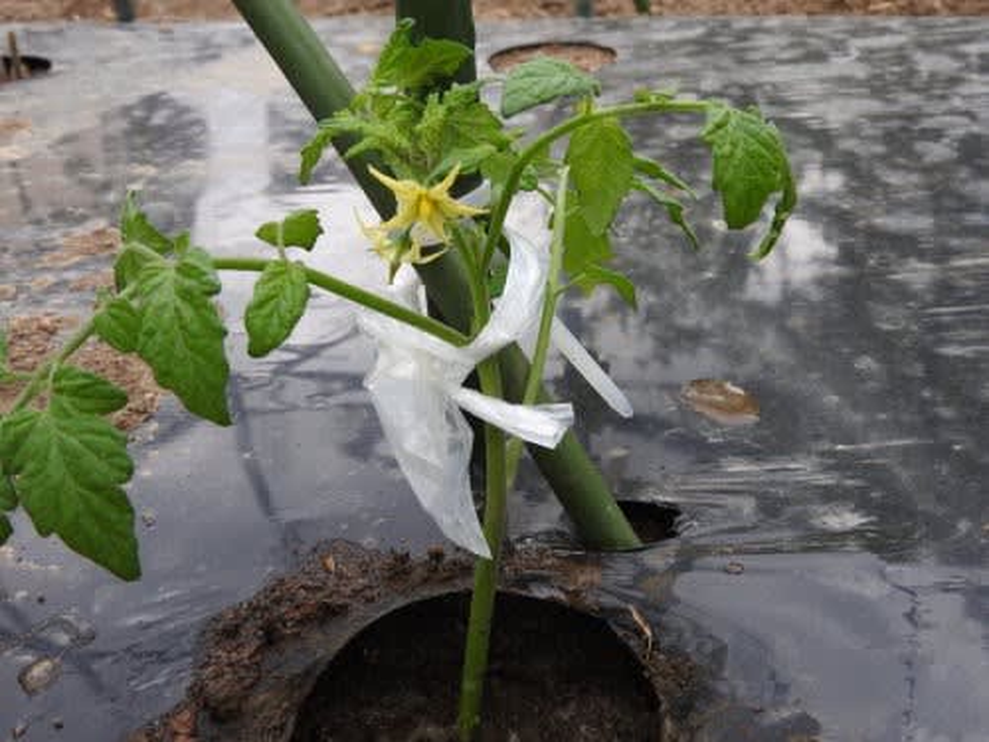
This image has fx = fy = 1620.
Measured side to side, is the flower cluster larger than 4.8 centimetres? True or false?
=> false
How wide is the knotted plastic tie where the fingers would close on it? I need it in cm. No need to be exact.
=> 7
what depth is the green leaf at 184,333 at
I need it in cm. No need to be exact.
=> 42
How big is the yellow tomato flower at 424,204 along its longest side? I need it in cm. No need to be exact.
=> 3
